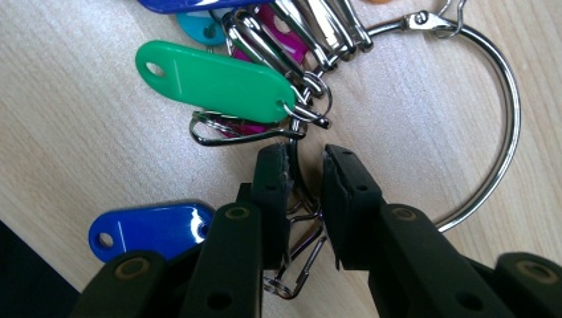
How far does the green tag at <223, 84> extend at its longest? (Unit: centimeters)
4.8 cm

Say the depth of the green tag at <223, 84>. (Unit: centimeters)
8.2 cm

